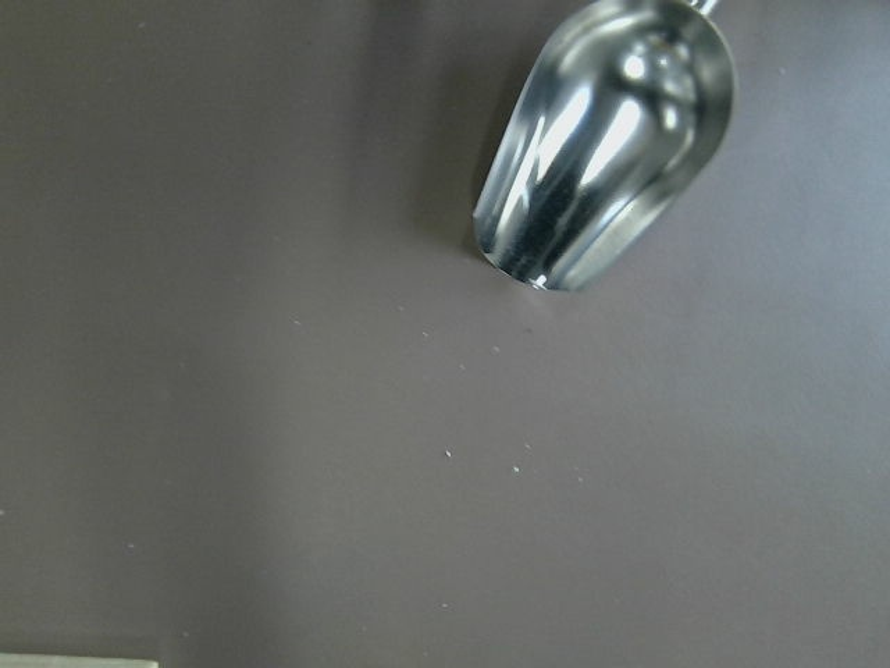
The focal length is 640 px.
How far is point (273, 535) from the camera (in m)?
0.344
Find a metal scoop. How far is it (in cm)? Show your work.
Pixel: (622, 110)
Edges: (521, 92), (692, 177)
Span in pixels = √((692 − 521)² + (177 − 92)²) = 191 px
Real span ≈ 9.4 cm
Distance = focal length × real span / span in pixels = 640 × 9.4 / 191 = 31.5 cm
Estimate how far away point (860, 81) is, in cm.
35.4
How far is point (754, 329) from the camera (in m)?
0.367
